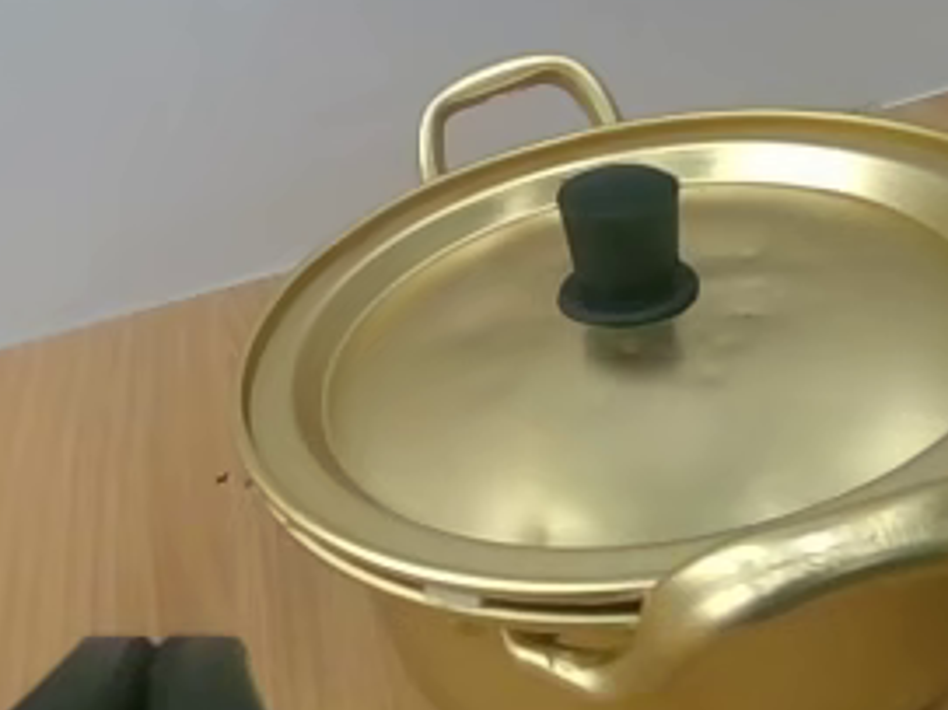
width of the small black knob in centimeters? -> 2.1
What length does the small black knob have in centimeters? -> 3.2
